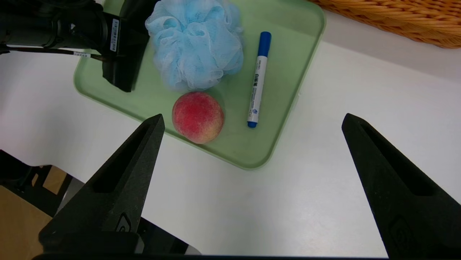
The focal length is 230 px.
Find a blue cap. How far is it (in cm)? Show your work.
Location: (266, 36)
Opposite edges: (263, 55), (266, 31)
Apparent span = sqrt((266 - 263)^2 + (55 - 31)^2) = 24 px
Real span ≈ 3.7 cm
Distance = focal length * real span / apparent span = 230 * 3.7 / 24 = 35.5 cm
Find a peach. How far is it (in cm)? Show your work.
Location: (197, 111)
Opposite edges: (176, 102), (220, 131)
Apparent span = sqrt((220 - 176)^2 + (131 - 102)^2) = 53 px
Real span ≈ 7.3 cm
Distance = focal length * real span / apparent span = 230 * 7.3 / 53 = 31.7 cm
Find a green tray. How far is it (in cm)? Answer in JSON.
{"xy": [292, 18], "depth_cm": 36.2}
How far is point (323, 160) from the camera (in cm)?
33.6
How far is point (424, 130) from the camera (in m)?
0.314
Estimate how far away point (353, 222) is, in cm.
32.0
